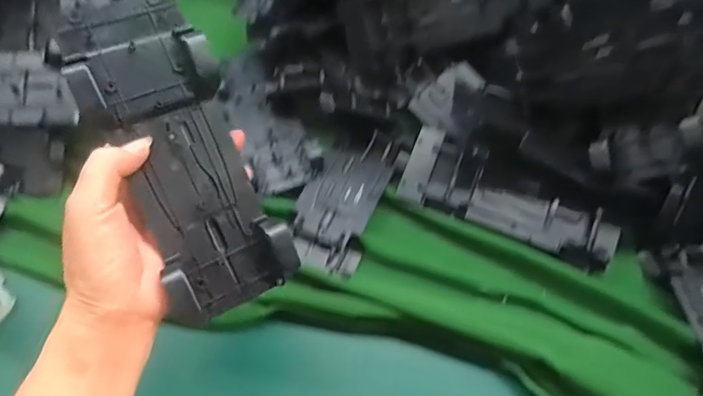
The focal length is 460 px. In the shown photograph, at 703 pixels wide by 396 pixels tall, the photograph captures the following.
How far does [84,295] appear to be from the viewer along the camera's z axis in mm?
242

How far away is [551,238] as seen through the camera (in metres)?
0.411

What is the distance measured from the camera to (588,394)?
355 millimetres

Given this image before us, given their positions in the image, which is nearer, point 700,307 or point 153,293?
point 153,293

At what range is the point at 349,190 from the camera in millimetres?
433

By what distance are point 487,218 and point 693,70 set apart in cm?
18.8

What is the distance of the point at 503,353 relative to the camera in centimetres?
35.1

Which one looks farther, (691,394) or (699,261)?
(699,261)

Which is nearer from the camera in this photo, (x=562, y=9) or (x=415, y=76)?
(x=562, y=9)

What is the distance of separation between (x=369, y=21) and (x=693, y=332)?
386mm

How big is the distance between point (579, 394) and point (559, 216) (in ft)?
0.483

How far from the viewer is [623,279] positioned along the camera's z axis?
1.354ft

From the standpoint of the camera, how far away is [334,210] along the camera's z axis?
0.421 metres

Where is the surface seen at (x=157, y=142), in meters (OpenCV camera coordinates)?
(-0.118, -0.034, 0.280)

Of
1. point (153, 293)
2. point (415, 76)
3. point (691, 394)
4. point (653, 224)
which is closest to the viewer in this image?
point (153, 293)

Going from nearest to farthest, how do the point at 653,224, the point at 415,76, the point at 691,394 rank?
the point at 691,394, the point at 653,224, the point at 415,76

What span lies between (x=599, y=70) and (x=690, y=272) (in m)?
0.190

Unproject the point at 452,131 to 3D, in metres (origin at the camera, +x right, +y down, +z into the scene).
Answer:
(0.100, -0.066, 0.458)

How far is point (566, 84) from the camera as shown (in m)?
0.412

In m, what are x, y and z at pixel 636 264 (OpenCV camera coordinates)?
(0.261, 0.061, 0.425)

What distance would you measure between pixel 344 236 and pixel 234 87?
221mm

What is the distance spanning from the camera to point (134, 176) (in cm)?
27.3

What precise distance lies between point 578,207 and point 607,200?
2.3cm
